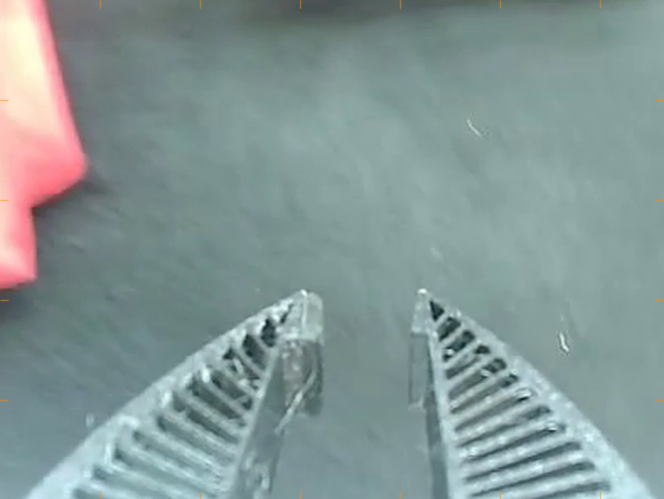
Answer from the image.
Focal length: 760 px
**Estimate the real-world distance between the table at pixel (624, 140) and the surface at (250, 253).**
Straight line: 107 millimetres.

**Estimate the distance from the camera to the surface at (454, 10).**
Estimated at 212 millimetres.

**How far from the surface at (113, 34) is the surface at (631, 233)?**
About 148 millimetres apart.

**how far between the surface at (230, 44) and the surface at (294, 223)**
Somewhere around 52 millimetres.

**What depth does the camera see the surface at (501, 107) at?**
It's 208 millimetres away.

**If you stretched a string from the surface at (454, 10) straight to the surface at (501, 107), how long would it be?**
Around 31 millimetres, point to point.

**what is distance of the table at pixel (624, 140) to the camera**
It's about 209 millimetres away.

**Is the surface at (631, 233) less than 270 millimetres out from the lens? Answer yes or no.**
yes

